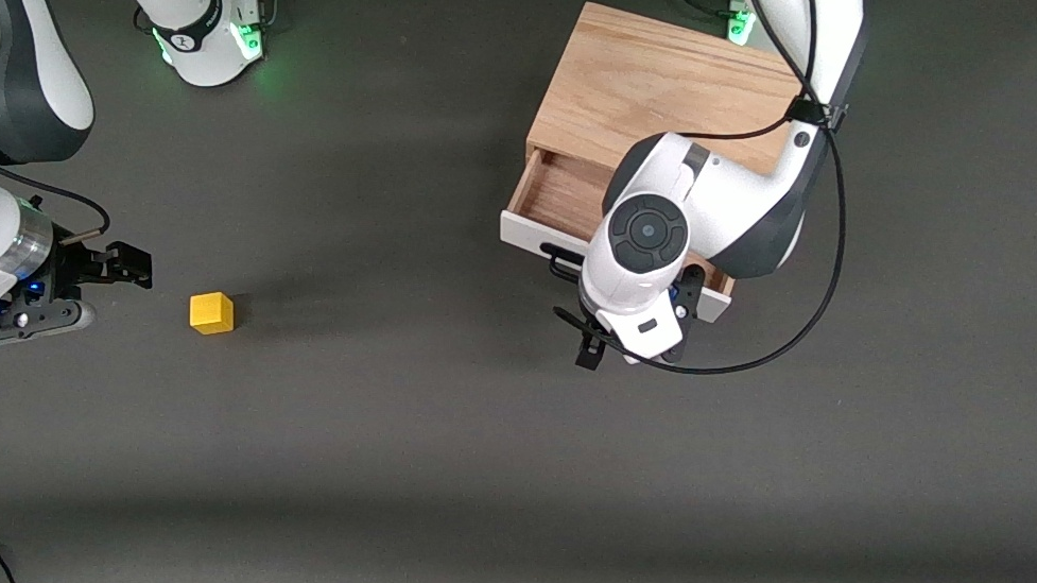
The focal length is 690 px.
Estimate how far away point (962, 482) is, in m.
0.973
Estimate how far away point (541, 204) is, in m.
1.011
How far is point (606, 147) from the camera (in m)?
0.949
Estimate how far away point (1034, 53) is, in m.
1.217
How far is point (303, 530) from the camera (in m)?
0.992
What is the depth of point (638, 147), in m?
0.666
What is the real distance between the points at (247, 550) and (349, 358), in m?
0.306
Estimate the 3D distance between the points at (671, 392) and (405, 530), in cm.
43.8
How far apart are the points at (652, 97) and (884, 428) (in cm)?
58.9
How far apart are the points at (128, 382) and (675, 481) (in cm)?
83.9
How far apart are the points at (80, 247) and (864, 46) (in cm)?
78.7
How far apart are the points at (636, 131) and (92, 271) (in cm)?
69.9
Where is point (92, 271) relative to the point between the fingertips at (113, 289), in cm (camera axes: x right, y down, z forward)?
2.7, -2.1, -9.2
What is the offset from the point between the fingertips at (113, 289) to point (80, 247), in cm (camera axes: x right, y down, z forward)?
2.5, -4.6, -11.3
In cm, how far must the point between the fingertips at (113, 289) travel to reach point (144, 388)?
27.7
